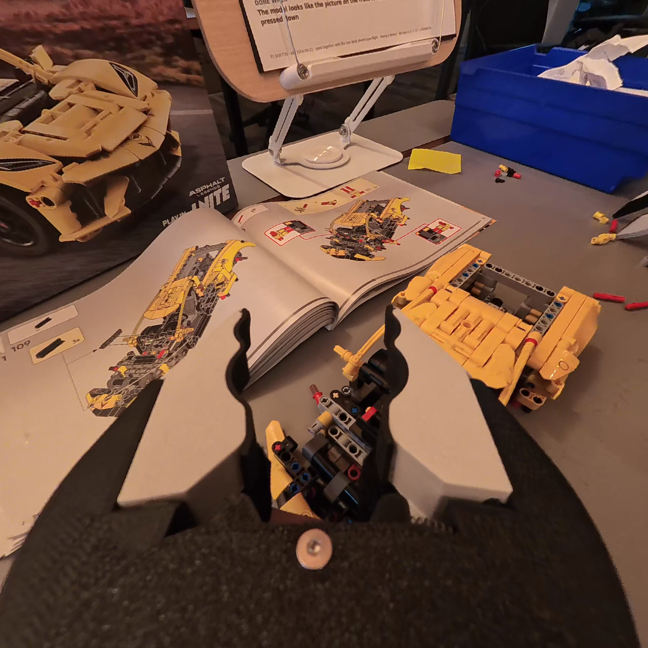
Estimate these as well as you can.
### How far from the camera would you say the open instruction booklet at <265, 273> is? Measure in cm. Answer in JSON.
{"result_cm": 25.4}

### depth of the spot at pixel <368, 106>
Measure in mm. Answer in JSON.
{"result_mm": 473}

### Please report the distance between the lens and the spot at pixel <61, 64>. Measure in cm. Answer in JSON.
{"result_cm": 23.8}

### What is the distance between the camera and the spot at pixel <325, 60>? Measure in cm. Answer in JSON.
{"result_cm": 32.1}

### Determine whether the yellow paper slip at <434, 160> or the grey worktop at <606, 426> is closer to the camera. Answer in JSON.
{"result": "grey worktop"}

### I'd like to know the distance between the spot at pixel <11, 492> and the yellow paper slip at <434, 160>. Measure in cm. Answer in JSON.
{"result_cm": 59.9}

